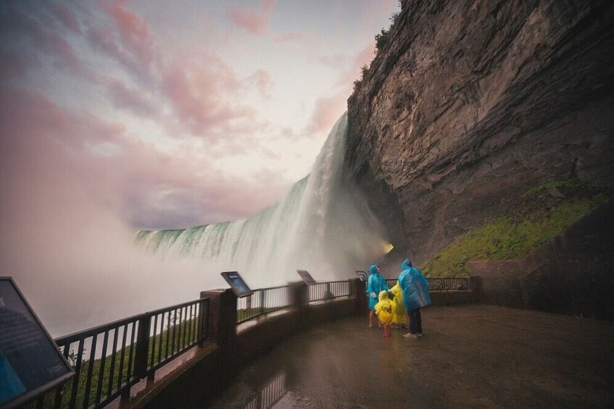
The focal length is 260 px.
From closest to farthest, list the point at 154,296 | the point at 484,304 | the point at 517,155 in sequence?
1. the point at 484,304
2. the point at 517,155
3. the point at 154,296

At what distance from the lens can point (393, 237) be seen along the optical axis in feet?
94.2

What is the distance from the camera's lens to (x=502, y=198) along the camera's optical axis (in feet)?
52.5

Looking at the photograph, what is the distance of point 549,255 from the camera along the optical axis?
9922 millimetres

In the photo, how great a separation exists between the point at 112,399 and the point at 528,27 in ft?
64.2

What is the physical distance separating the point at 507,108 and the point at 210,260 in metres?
37.3

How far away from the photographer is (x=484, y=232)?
15906mm

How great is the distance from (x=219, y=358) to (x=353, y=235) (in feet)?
96.4

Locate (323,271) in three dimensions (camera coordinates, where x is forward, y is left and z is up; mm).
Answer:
(32500, -2016, -8333)

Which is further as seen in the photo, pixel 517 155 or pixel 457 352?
pixel 517 155

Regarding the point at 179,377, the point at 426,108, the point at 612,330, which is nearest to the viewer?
the point at 179,377

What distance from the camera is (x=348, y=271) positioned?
33.1m

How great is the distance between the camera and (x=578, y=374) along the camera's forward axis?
13.6ft

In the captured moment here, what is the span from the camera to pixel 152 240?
5306cm

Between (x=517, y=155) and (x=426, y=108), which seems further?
(x=426, y=108)

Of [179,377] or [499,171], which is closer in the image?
[179,377]

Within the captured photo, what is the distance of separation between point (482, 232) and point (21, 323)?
19170 mm

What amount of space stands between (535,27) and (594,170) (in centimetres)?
733

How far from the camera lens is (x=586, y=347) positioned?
18.1ft

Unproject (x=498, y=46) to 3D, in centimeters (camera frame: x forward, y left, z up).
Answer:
(1445, -1054, 869)

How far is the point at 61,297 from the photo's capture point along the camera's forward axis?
4388cm

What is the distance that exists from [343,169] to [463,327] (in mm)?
22734

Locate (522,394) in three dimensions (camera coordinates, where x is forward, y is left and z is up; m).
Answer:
(3.61, -2.96, -2.62)
